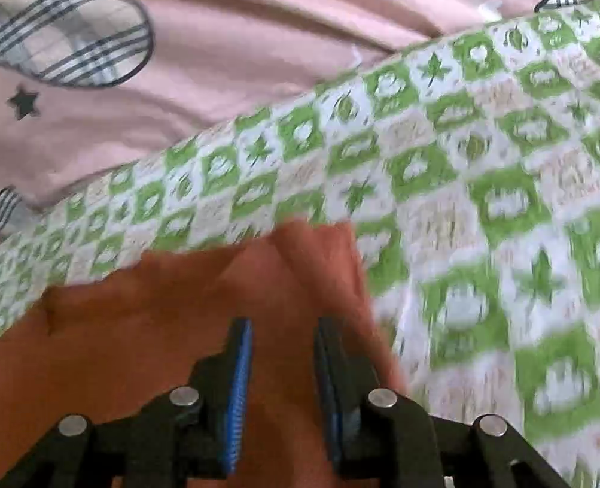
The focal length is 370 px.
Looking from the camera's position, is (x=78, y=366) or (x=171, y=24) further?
(x=171, y=24)

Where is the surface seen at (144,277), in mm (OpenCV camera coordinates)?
(-121, 27, 269)

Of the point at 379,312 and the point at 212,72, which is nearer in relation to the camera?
the point at 379,312

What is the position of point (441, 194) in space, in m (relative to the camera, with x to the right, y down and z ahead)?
(0.079, -0.027, 0.195)

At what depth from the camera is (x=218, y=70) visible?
0.310 m

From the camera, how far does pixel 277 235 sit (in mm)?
188

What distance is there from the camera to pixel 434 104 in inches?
9.74

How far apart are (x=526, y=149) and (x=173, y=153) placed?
0.310m

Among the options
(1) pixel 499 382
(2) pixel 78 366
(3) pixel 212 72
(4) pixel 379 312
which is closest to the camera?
(1) pixel 499 382

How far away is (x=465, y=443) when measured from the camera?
0.230 ft

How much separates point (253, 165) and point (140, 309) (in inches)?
5.87

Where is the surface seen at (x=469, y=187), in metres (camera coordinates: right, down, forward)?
(0.095, -0.030, 0.188)

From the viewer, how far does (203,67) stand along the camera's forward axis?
307 mm

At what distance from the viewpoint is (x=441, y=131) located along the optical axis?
0.743 ft

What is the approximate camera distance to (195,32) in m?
0.279

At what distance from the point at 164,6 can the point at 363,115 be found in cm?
19.9

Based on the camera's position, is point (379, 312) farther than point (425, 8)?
No

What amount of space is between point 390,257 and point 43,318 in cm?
32.1

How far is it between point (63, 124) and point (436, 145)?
1.211 ft

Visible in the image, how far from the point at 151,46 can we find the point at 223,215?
17.6 centimetres

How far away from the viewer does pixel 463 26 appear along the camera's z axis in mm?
267

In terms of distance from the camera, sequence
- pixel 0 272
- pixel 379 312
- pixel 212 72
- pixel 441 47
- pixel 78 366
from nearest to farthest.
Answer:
pixel 379 312 < pixel 78 366 < pixel 441 47 < pixel 212 72 < pixel 0 272

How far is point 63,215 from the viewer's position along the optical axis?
15.36 inches
